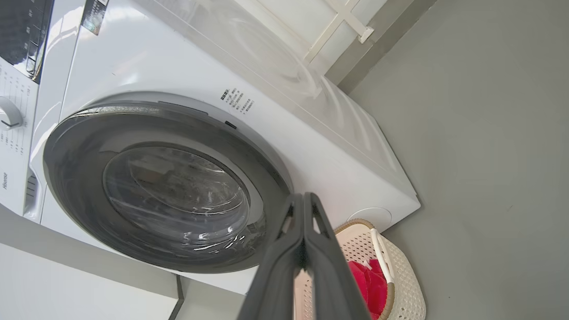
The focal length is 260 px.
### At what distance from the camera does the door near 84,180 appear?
Roughly 44.9 centimeters.

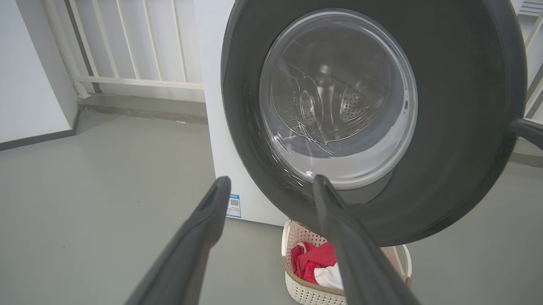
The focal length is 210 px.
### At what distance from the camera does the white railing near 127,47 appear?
Roughly 125.3 centimeters.

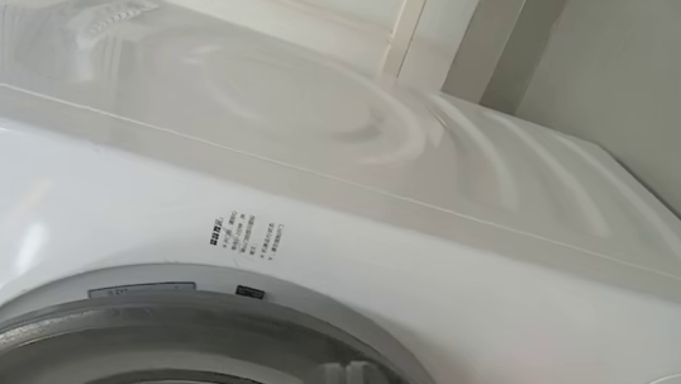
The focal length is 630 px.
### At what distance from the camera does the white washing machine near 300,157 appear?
Roughly 43.8 centimeters.

